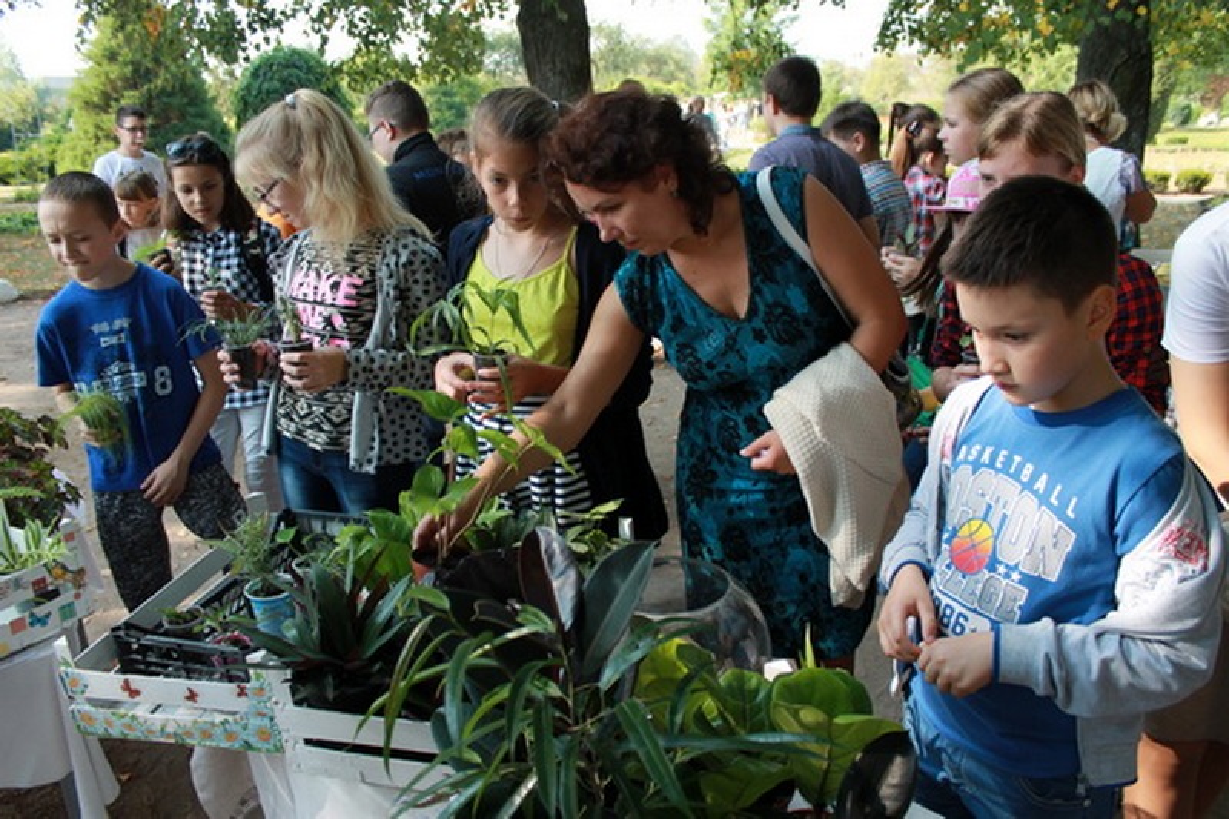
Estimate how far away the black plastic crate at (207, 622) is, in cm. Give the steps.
Opposite edges: (121, 673), (349, 518)
True size ≈ 43.4 cm
Size in pixels = √((349 − 121)² + (673 − 518)²) = 276 px
Focal length ≈ 950 px
Depth = focal length × true size / size in pixels = 950 × 43.4 / 276 = 149.4 cm
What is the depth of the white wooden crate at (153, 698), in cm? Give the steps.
Opposite edges: (60, 675), (264, 675)
True size ≈ 30.0 cm
Size in pixels = 264 − 60 = 204 px
Depth = focal length × true size / size in pixels = 950 × 30.0 / 204 = 139.7 cm
